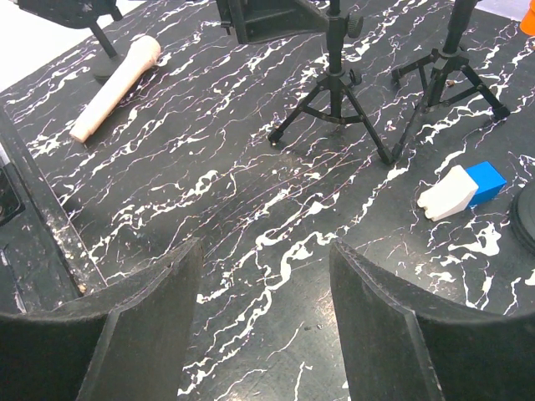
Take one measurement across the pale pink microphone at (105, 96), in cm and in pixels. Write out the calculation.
True size ≈ 23.3 cm
Opposite edges: (71, 135), (156, 39)
Size in the image = √((156 - 71)² + (135 - 39)²) = 128 px
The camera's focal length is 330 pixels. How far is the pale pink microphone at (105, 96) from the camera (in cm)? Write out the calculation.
Distance from the camera = focal length × true size / size in the image = 330 × 23.3 / 128 = 60.1 cm
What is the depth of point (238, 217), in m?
0.420
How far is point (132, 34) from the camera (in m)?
0.695
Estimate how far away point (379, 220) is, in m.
0.382
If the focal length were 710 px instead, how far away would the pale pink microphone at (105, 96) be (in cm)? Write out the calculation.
Distance from the camera = focal length × true size / size in the image = 710 × 23.3 / 128 = 129.2 cm
